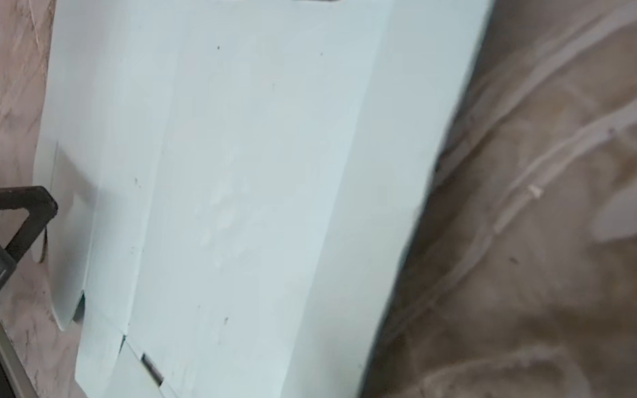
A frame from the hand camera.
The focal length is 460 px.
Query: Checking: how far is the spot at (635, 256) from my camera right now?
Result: Approximately 0.081 m.
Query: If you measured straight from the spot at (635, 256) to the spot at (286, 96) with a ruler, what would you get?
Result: Approximately 0.089 m.
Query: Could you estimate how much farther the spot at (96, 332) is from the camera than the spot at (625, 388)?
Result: Approximately 0.141 m.
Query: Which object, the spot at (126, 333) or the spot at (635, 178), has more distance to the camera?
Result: The spot at (126, 333).
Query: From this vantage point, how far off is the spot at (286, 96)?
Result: Approximately 0.134 m.
